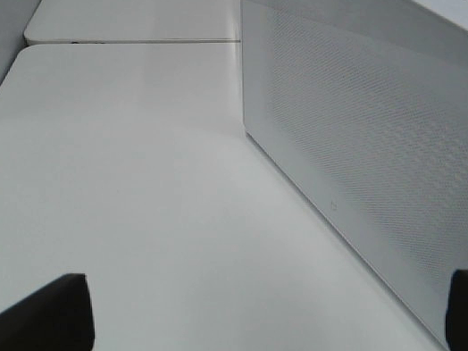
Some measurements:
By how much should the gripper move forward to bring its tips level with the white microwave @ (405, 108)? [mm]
187 mm
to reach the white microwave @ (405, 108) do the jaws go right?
yes
